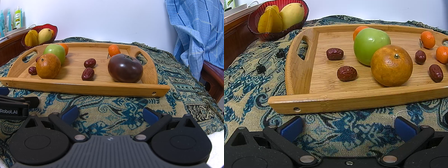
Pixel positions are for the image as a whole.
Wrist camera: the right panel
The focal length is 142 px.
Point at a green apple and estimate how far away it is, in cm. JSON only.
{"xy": [371, 44], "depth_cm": 19.4}
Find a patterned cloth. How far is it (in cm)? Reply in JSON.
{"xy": [236, 82], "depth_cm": 21.4}
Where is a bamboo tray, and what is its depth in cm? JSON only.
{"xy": [331, 100], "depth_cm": 14.6}
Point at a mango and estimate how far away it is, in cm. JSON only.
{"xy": [292, 15], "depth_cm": 36.3}
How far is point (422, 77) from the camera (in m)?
0.205
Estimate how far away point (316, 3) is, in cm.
56.9
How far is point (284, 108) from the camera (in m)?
0.145
